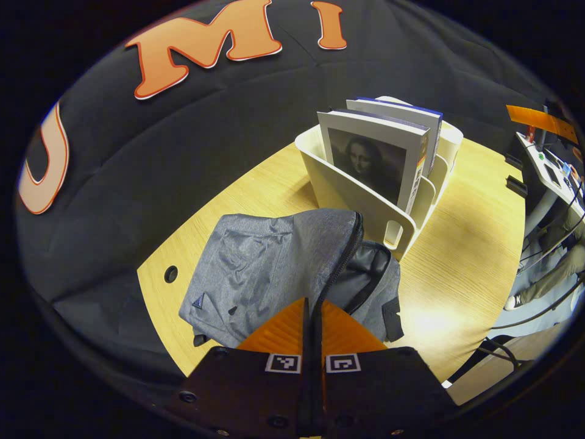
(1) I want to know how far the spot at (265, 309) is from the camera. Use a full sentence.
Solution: The spot at (265, 309) lies at roughly 291mm from the camera.
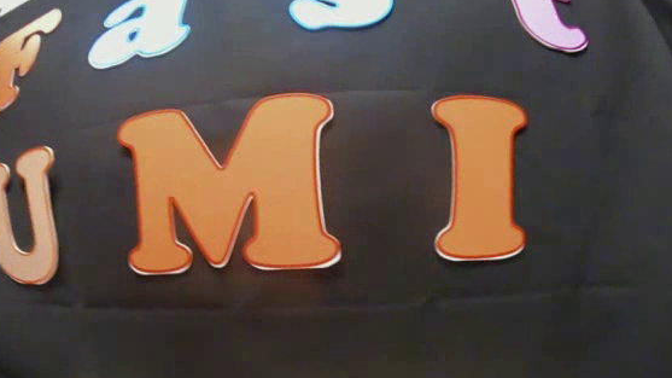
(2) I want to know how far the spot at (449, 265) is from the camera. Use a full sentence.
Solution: The spot at (449, 265) lies at roughly 621mm from the camera.
